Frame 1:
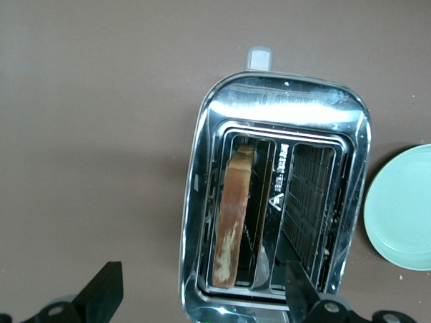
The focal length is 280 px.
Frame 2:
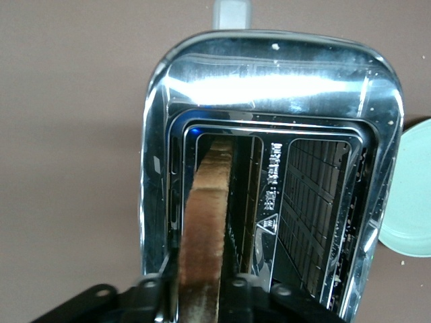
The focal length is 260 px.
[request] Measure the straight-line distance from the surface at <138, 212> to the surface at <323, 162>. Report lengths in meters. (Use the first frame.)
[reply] ~0.296 metres
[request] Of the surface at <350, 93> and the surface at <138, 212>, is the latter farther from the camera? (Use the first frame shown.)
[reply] yes
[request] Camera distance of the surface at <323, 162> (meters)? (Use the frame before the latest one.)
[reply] ~0.248 metres
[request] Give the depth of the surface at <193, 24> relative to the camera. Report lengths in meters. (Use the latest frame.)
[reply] ~0.290 metres
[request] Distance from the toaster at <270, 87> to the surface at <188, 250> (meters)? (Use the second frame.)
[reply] ~0.089 metres
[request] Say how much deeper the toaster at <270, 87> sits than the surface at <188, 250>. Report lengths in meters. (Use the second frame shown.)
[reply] ~0.024 metres
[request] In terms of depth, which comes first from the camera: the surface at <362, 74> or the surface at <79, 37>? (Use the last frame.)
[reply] the surface at <362, 74>
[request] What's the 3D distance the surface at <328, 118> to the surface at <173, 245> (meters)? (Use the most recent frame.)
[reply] ~0.116 metres
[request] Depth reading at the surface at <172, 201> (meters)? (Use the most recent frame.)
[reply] ~0.150 metres
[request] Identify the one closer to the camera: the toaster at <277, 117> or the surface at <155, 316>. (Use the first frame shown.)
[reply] the toaster at <277, 117>
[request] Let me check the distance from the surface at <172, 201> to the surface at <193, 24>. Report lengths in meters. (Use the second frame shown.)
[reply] ~0.226 metres
